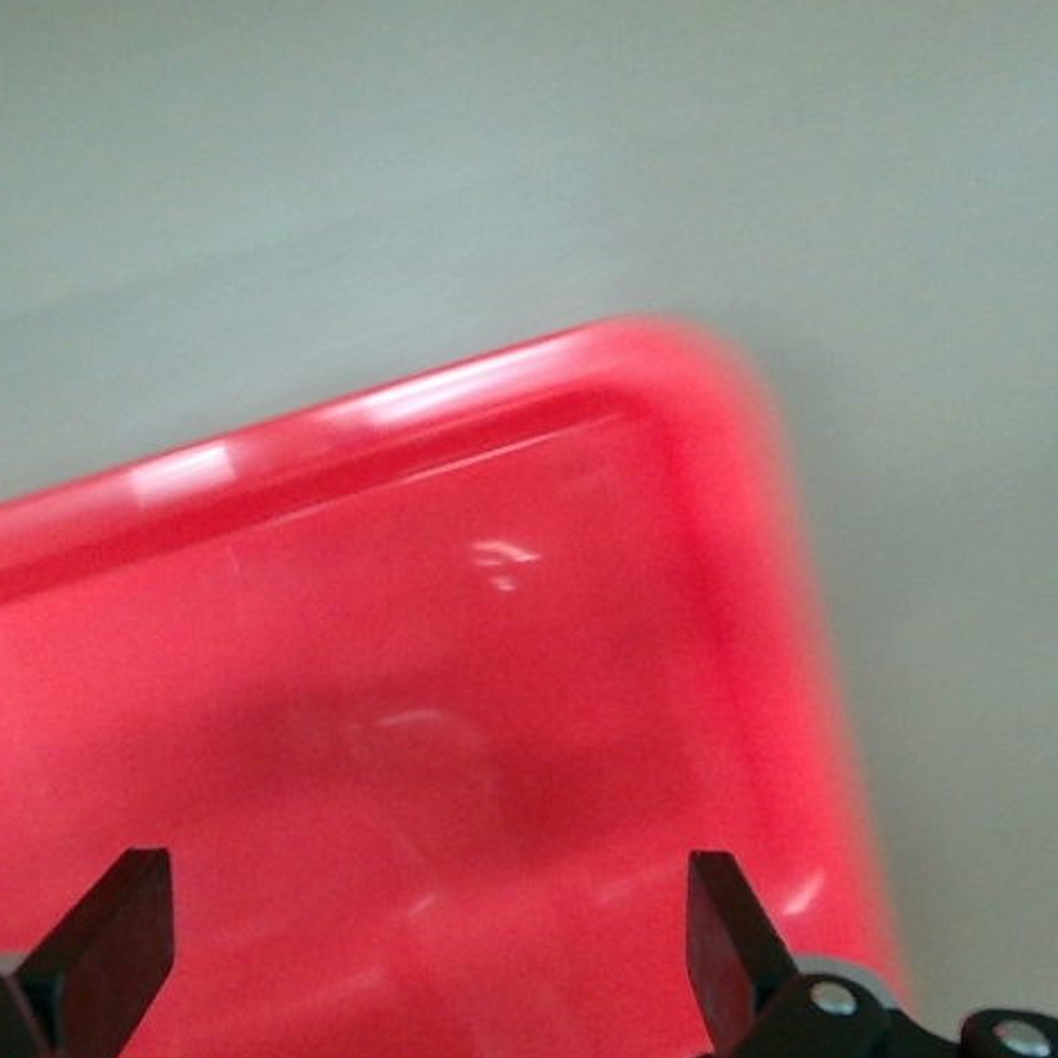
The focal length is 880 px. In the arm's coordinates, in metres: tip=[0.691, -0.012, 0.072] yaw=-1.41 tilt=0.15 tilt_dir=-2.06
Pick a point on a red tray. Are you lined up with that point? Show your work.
Red tray: at (431, 653)
Going straight down, the gripper lands at: (415, 717)
Offset right in the image ≈ 0.005 m
Offset up in the image ≈ 0.018 m
Image right, in the arm's axes = (cos(yaw), sin(yaw)) = (cos(-1.41), sin(-1.41)) = (0.160, -0.987)
Image up, in the arm's axes = (-sin(yaw), cos(yaw)) = (0.987, 0.160)
Move = offset right · image right + offset up · image up = 0.005 · (0.160, -0.987) + 0.018 · (0.987, 0.160) = (0.019, -0.002) m
Target = tip + move = (0.691, -0.012) + (0.019, -0.002) = (0.710, -0.014) m
Length of the move = √(0.019² + (-0.002)²) = 0.019 m
Lined up (within 0.02 m)? 0.019 < 0.02, so yes
